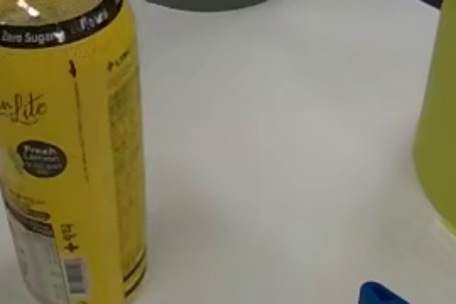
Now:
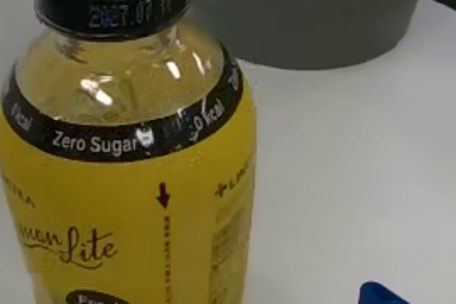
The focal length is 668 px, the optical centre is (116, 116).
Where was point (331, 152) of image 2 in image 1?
[230, 74]
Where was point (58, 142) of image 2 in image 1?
[4, 38]
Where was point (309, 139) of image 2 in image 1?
[213, 65]
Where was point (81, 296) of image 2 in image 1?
[26, 146]
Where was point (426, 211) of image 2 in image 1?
[300, 114]
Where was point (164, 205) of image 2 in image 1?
[73, 75]
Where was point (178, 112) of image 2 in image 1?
[78, 16]
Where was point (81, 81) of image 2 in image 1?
[17, 1]
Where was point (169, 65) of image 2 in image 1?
out of view
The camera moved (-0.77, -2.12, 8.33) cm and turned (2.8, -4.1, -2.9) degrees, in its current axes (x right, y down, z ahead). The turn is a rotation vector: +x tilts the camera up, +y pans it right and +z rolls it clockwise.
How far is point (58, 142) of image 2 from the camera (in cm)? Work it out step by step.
Match in image 1: (4, 38)
Lens distortion: small
Corrected for the turn = (4, 38) rotated by (-2.8, 4.1, 2.9) degrees = (56, 67)
Disparity in y = 67 − 142 = -75 px
Pixels from centre = 67 − 116 = -49 px
Depth = (focal length × move down − pixels from centre × move ahead) / disparity = (668 × (-2.12) − (-49) × 8.33) / (-75) = (-1416.16 − (-408.17)) / (-75) = -1007.99 / (-75) = 13.4 cm
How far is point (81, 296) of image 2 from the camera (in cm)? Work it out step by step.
Match in image 1: (26, 146)
Lens distortion: small
Corrected for the turn = (26, 146) rotated by (-2.8, 4.1, 2.9) degrees = (72, 175)
Disparity in y = 175 − 296 = -121 px
Pixels from centre = 175 − 116 = 59 px
Depth = (focal length × move down − pixels from centre × move ahead) / disparity = (668 × (-2.12) − 59 × 8.33) / (-121) = (-1416.16 − 491.47) / (-121) = -1907.63 / (-121) = 15.8 cm
